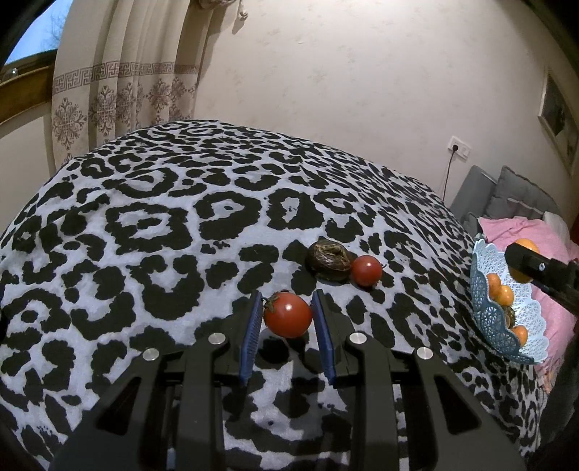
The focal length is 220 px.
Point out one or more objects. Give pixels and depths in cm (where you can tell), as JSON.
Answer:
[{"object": "smaller red tomato", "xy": [366, 271], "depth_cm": 18.7}, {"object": "pale blue basket", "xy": [487, 308]}, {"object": "dark wrinkled fruit", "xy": [329, 257], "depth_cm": 18.6}, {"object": "leopard-print cover", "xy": [145, 225], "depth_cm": 17.9}]

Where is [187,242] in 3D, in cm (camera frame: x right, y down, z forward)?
(-8.6, 0.3, 18.0)

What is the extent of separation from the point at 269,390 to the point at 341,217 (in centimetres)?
20.8

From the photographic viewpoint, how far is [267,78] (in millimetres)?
904

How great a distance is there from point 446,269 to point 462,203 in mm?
1256

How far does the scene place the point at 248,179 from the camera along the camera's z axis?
272mm

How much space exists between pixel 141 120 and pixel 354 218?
87.5cm

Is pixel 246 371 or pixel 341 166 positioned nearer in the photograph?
pixel 246 371

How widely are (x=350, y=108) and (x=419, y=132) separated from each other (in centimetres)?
41.4

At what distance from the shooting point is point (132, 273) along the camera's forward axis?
0.14 metres

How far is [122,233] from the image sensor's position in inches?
6.45

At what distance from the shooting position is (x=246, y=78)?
0.91 metres

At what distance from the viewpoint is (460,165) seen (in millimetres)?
1024

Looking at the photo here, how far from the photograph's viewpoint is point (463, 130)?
0.89 metres

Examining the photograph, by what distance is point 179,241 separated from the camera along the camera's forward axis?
178 mm

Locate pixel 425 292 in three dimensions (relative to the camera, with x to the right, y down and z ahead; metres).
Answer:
(0.153, 0.059, 0.207)

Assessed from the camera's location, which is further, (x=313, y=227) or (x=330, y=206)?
(x=330, y=206)

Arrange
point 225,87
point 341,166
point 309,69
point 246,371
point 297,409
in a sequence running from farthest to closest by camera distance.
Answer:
point 225,87, point 309,69, point 341,166, point 297,409, point 246,371
